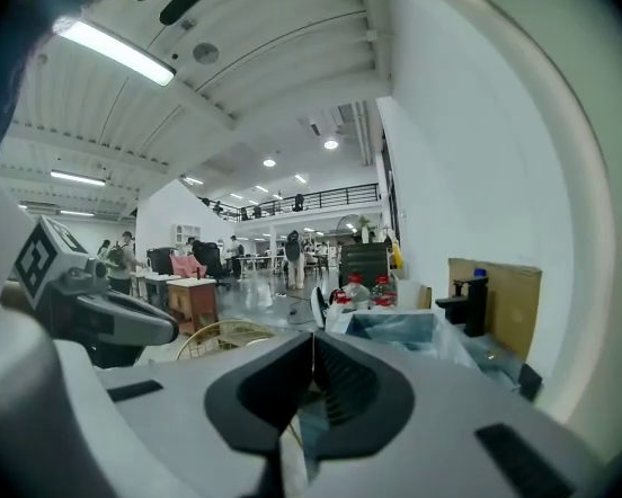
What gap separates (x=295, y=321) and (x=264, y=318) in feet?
1.47

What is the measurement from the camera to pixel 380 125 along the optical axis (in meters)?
4.24

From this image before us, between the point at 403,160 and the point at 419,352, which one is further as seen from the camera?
the point at 403,160

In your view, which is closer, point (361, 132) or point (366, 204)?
point (361, 132)

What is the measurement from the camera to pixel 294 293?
327.8cm

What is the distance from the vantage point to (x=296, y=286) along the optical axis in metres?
3.65

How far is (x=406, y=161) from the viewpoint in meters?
1.49

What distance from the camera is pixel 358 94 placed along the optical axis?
4.383ft

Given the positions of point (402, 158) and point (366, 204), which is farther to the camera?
point (366, 204)

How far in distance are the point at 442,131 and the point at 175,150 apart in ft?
11.59

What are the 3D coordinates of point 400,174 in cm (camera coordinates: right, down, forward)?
(113.2, -95.0, 189.8)

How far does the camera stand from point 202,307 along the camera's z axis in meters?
1.87

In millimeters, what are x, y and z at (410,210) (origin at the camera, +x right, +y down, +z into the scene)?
(1063, -415, 1632)

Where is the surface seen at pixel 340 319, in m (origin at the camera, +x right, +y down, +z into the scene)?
(0.117, 0.277, 0.632)

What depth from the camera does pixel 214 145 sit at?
6.744 ft

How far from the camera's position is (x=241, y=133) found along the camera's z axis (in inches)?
73.47

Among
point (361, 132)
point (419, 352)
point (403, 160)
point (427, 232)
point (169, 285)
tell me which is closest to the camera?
point (419, 352)

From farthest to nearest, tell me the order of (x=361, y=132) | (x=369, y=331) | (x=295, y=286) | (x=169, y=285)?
(x=361, y=132), (x=295, y=286), (x=169, y=285), (x=369, y=331)

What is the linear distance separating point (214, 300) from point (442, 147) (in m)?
2.70

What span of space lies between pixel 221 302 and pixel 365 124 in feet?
20.00

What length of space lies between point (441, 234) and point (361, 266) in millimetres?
905

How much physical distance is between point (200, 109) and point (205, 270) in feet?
10.40

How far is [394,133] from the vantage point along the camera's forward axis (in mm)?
1728
